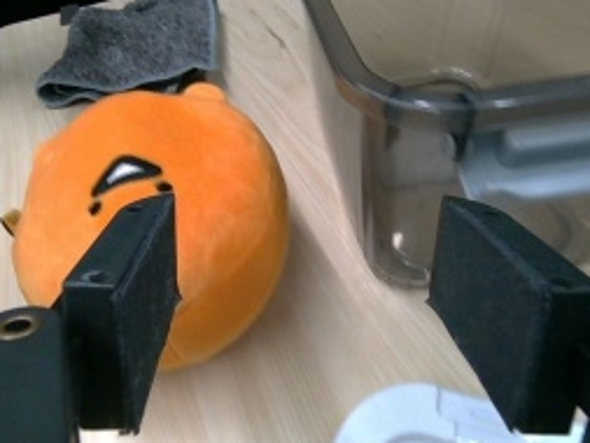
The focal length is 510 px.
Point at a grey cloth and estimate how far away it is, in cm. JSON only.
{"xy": [141, 45], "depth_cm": 42.4}
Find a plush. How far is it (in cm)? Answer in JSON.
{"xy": [148, 143], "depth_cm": 20.3}
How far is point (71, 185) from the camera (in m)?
0.200
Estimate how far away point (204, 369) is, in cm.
24.0
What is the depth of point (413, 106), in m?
0.159
